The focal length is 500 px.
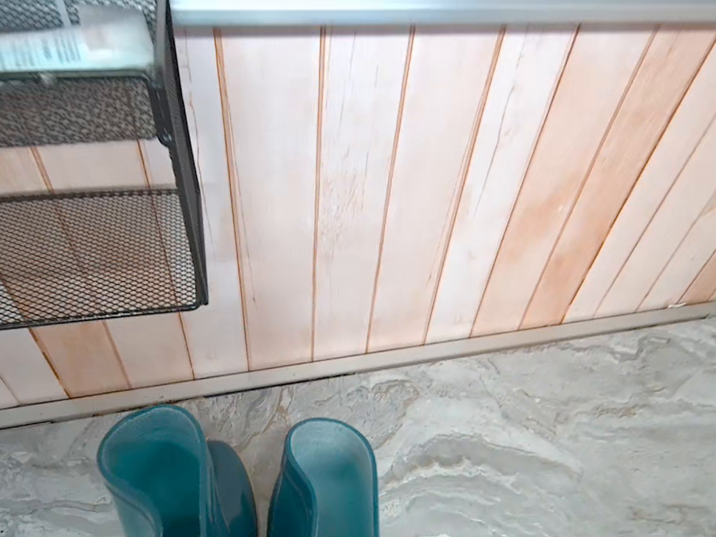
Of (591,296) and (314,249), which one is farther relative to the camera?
(591,296)

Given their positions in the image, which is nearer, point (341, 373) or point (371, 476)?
point (371, 476)

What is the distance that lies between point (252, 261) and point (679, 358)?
0.542m

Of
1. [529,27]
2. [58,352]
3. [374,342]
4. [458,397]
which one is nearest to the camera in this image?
[529,27]

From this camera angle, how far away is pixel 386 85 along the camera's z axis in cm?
40.3

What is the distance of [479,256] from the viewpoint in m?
0.552

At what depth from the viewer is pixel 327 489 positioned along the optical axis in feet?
0.673

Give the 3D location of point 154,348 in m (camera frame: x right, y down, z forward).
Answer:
(-0.210, 0.079, 0.501)

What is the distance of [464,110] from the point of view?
0.436m

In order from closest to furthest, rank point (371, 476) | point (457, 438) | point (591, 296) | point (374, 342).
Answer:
1. point (371, 476)
2. point (457, 438)
3. point (374, 342)
4. point (591, 296)

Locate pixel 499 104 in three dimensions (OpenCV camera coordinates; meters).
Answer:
(0.119, -0.127, 0.441)

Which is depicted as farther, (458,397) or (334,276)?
(458,397)

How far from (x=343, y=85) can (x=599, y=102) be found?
0.783 ft

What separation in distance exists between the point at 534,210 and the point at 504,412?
0.209m

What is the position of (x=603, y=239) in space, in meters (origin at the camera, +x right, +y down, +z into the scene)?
(0.283, -0.028, 0.588)

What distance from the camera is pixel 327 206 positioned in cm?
45.5

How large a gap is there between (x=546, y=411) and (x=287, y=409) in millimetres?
293

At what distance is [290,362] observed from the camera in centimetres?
57.4

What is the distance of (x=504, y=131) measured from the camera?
45.9cm

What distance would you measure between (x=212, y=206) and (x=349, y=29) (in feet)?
0.547

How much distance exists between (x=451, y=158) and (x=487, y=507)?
31.7 centimetres

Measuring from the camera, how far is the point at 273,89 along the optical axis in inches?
14.95

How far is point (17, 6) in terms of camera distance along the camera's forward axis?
0.261 m
